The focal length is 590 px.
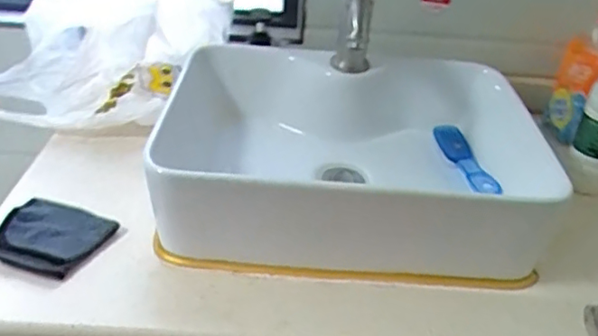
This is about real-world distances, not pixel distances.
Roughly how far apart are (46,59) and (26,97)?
0.067 metres

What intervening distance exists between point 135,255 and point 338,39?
43.0 centimetres

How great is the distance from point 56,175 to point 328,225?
390 mm

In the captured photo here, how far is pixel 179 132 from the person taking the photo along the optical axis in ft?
2.509

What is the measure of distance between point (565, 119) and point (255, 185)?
0.601 m

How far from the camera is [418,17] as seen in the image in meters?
1.146

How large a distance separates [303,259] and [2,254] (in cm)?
33.3

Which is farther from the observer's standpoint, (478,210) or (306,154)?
(306,154)

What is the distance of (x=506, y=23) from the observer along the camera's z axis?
4.043 ft

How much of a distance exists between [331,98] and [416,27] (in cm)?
33.6

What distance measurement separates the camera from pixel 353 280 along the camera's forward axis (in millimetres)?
676

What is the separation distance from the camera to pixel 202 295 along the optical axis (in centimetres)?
64.1

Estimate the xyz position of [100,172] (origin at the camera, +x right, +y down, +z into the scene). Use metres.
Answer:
(-0.265, 0.005, 0.789)

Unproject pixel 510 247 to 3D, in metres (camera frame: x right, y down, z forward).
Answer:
(0.241, 0.090, 0.673)

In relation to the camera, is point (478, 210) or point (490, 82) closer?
point (478, 210)

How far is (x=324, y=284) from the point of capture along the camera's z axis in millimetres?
669

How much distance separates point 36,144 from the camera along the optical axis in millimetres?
1002

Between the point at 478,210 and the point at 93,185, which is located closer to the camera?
the point at 478,210

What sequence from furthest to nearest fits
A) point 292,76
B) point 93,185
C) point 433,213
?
point 292,76 > point 93,185 > point 433,213

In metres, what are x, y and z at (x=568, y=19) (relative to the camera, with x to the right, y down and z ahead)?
(0.576, -0.317, 1.260)

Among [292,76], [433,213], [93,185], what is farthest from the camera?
[292,76]

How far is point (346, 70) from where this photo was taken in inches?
35.45

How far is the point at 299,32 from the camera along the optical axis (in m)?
1.055
